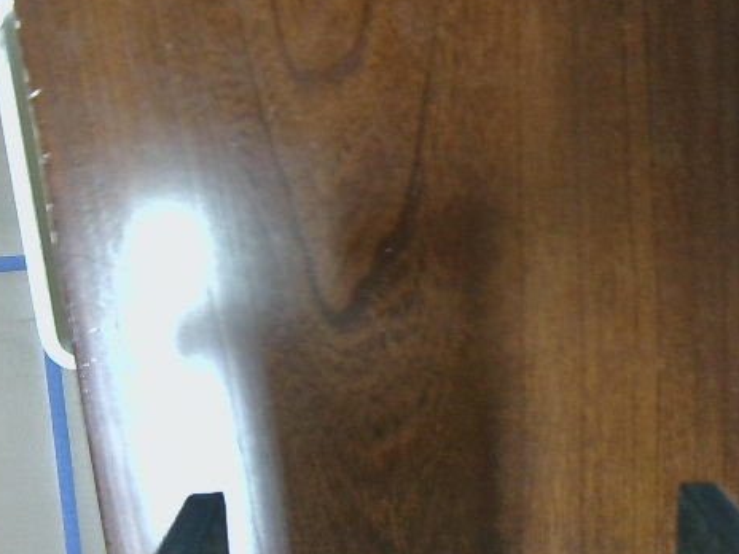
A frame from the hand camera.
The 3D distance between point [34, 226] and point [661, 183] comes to 11 in.
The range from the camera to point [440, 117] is 10 in.
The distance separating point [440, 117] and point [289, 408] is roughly 5 in.
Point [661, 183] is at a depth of 11 in.
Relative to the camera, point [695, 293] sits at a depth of 11 in.
